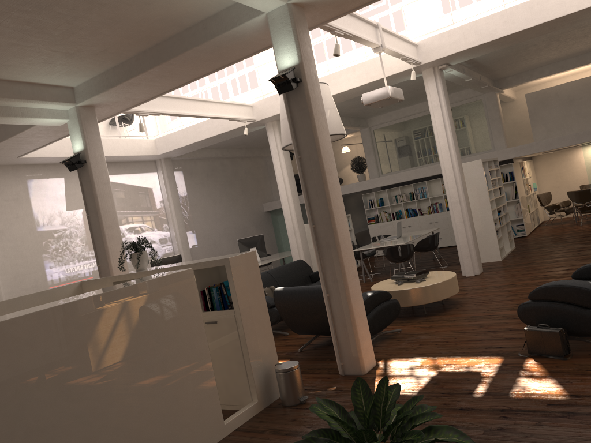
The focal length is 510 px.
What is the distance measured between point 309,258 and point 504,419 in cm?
1028

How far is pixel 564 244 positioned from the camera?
544 inches

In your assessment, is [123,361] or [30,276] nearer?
[123,361]

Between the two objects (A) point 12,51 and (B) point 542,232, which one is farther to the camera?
(B) point 542,232

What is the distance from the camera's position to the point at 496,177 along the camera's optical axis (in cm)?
1448

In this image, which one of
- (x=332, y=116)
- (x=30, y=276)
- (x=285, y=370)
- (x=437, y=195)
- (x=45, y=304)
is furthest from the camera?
(x=437, y=195)

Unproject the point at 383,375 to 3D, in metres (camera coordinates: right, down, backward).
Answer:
(1.14, 1.99, -6.62)

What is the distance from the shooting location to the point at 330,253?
6807 mm

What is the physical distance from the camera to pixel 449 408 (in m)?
5.24

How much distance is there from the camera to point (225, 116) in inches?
511

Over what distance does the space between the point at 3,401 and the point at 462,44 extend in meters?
10.5

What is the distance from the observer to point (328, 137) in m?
6.96

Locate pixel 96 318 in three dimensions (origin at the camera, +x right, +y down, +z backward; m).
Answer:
(-1.79, 0.87, -4.62)

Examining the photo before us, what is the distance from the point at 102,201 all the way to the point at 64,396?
573 centimetres

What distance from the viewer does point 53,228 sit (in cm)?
1402

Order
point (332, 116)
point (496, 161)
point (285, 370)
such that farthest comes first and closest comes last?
1. point (496, 161)
2. point (332, 116)
3. point (285, 370)

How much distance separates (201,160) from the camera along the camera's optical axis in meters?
19.3

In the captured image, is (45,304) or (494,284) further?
(494,284)

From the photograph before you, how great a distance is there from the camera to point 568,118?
16.7 metres

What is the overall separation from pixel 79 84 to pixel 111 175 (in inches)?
276

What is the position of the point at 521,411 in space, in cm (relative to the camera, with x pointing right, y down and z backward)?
(215, 181, -487)

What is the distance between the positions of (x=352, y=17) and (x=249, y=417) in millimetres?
6612

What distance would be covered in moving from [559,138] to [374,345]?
11.1 metres
